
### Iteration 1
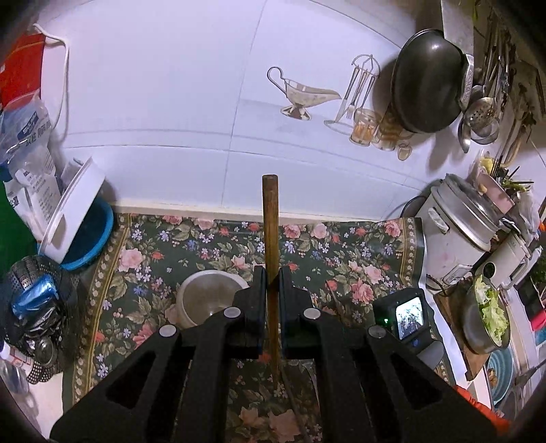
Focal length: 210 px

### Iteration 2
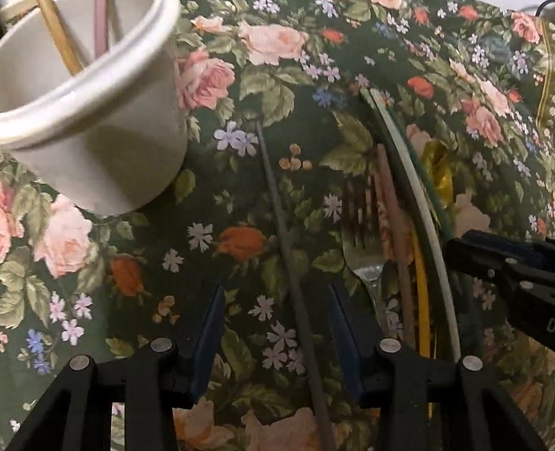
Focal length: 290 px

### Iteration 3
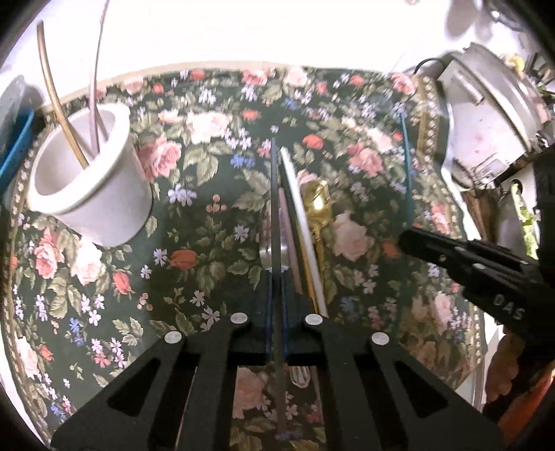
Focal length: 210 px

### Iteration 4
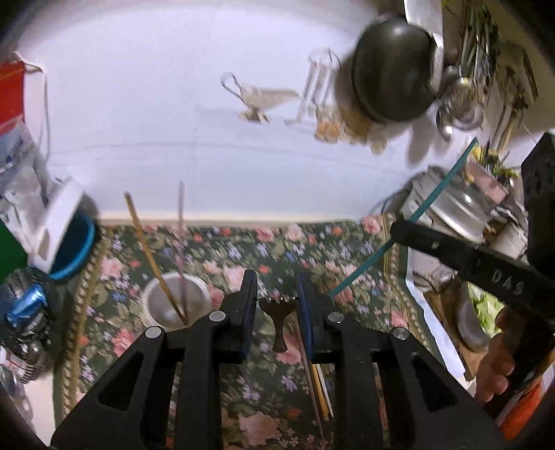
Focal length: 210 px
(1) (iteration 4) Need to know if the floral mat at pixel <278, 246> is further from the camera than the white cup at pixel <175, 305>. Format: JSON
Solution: {"value": true}
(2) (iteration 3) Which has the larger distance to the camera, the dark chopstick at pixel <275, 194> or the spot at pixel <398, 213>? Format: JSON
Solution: {"value": "spot at pixel <398, 213>"}
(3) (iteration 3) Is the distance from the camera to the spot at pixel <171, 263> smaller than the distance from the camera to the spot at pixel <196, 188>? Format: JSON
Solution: {"value": true}
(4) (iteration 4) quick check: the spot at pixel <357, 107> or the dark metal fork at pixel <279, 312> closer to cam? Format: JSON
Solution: {"value": "dark metal fork at pixel <279, 312>"}
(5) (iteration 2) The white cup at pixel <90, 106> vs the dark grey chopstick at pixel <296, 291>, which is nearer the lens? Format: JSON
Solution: {"value": "white cup"}
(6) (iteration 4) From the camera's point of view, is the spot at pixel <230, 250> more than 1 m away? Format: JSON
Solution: {"value": false}
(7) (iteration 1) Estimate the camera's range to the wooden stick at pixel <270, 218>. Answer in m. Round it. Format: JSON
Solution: {"value_m": 0.11}
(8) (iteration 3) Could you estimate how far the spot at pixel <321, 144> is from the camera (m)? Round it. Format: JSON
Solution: {"value_m": 0.25}
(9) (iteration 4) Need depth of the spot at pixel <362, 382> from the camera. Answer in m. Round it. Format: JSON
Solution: {"value_m": 0.05}
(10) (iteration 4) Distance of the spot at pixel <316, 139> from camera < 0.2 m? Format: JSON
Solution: {"value": false}
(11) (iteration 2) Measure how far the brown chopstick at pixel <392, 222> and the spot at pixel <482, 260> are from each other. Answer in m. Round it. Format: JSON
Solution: {"value_m": 0.06}
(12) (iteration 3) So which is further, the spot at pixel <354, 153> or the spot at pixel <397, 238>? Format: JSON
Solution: {"value": "spot at pixel <354, 153>"}
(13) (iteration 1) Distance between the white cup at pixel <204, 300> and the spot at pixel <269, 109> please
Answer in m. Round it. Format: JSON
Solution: {"value_m": 0.30}
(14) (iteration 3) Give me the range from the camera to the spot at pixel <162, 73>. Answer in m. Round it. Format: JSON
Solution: {"value_m": 0.22}
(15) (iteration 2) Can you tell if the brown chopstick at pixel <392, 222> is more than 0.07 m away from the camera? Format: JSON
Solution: {"value": true}
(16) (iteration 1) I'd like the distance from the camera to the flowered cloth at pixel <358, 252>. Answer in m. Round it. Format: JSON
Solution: {"value_m": 0.49}
